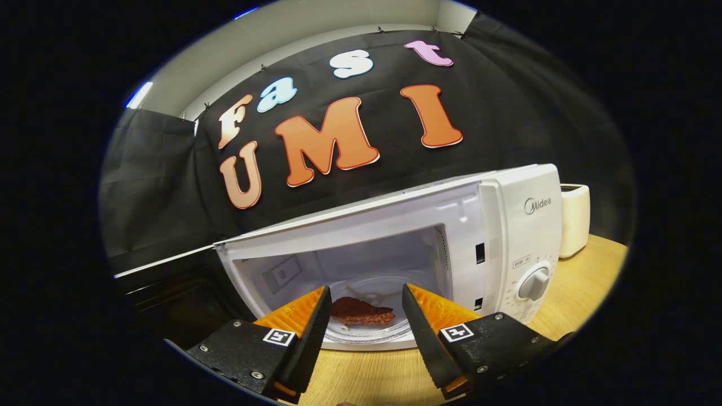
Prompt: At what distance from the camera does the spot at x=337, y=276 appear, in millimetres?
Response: ~429 mm

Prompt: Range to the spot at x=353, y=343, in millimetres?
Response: ~185 mm

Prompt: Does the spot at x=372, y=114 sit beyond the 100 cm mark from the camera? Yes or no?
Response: No

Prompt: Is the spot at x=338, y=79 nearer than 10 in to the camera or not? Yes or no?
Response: No

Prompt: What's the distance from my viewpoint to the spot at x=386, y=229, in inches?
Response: ~5.7 in

